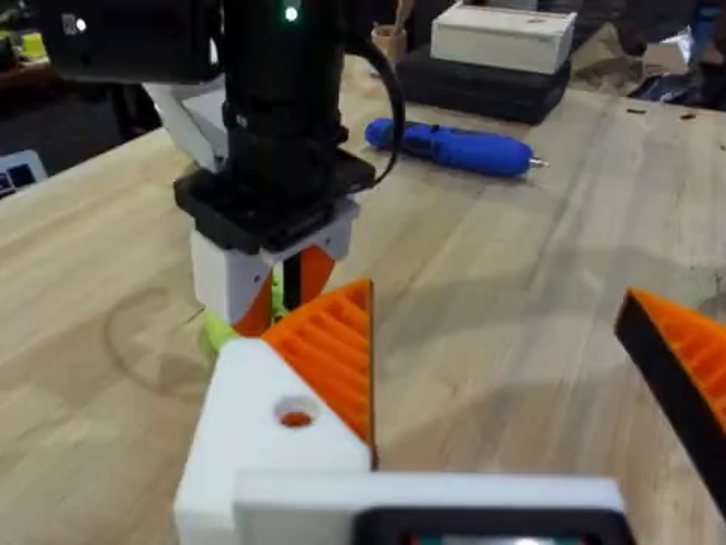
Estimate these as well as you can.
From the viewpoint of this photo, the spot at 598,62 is 39.0 inches away.
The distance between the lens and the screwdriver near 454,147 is 25.2 inches.
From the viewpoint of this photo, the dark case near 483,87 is 30.8 inches away.
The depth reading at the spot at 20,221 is 22.1 inches.
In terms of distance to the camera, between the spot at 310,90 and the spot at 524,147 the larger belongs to the spot at 524,147.
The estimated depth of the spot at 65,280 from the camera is 18.8 inches.
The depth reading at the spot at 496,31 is 30.6 inches.
